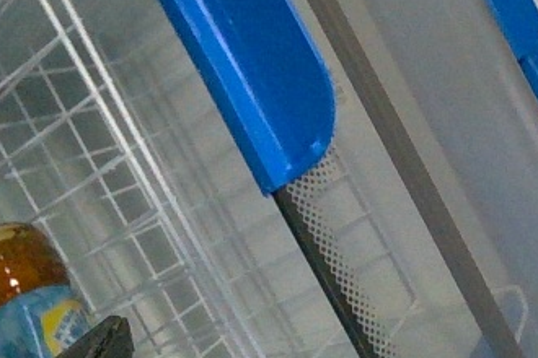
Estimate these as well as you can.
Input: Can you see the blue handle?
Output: yes
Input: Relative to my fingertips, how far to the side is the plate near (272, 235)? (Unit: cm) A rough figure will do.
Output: I can't see the plate here.
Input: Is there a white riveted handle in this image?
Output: no
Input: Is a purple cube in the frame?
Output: no
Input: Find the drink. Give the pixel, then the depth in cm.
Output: (20, 329), 36 centimetres
